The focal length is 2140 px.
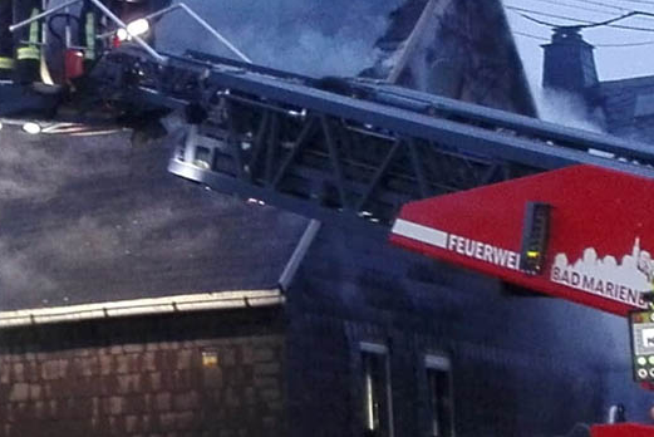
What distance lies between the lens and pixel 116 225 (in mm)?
19628

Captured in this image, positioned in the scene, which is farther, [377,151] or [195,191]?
[195,191]

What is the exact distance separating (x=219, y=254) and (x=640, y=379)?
10.7 meters

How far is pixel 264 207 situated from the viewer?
19.2m

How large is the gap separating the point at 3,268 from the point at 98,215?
1024mm

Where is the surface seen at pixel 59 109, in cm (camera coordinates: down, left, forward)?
(-72, 177, 1422)

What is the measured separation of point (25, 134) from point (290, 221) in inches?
168

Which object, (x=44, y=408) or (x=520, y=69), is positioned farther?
(x=520, y=69)

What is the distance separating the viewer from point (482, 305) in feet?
74.5

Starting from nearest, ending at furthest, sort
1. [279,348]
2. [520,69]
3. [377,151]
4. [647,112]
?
1. [377,151]
2. [279,348]
3. [520,69]
4. [647,112]

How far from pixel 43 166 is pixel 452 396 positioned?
472 centimetres

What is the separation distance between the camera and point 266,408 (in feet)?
59.8

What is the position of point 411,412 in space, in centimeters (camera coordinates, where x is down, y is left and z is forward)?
(188, -82, 2082)

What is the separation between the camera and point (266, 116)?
13.9 metres

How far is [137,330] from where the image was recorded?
18654 mm

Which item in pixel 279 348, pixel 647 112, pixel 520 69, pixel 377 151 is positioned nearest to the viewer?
pixel 377 151

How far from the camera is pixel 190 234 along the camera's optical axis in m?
19.1

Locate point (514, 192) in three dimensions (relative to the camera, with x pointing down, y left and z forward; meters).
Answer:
(-0.12, -0.87, 10.01)

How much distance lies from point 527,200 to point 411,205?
0.96m

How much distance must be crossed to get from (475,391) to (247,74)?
29.2 ft

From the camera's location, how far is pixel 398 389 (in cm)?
2063

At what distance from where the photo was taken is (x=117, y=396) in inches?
737
